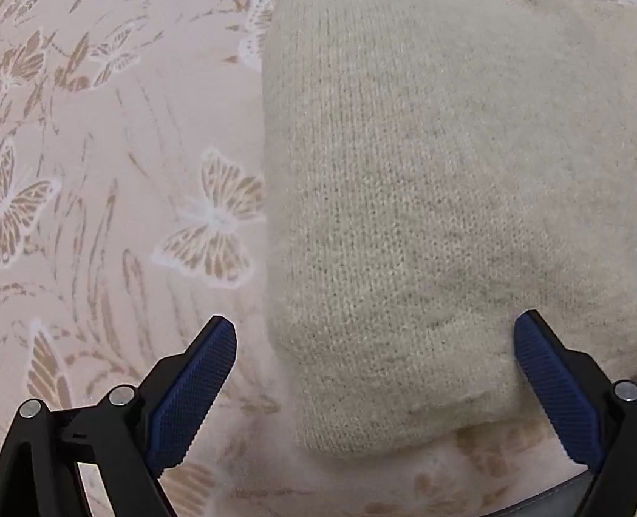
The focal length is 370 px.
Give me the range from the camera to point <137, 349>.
approx. 17.4 cm
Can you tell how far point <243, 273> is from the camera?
approx. 18.1 cm
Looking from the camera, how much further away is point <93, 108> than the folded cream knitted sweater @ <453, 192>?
approx. 10.2 cm
